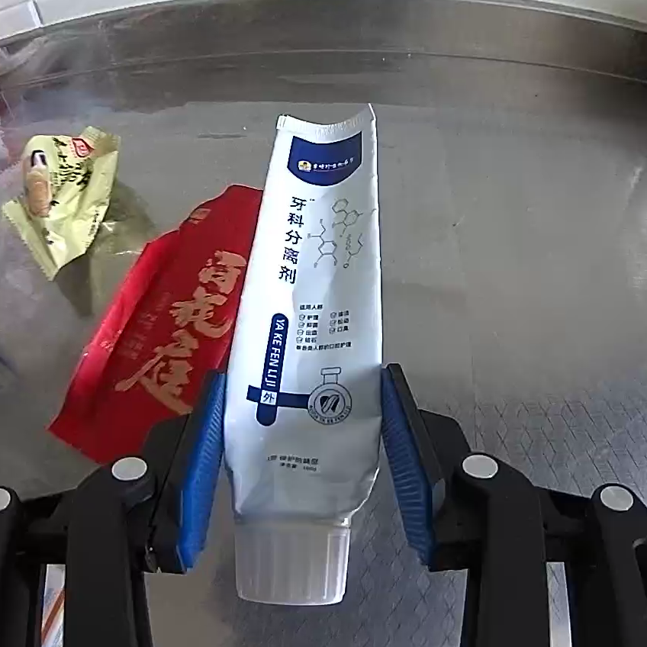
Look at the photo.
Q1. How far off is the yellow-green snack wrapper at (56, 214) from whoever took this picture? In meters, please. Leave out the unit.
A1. 0.200

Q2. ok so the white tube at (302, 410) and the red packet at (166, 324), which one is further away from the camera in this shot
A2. red packet

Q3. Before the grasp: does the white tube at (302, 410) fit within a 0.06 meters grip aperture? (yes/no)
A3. yes

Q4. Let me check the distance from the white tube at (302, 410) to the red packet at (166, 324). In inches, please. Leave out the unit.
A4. 3.3

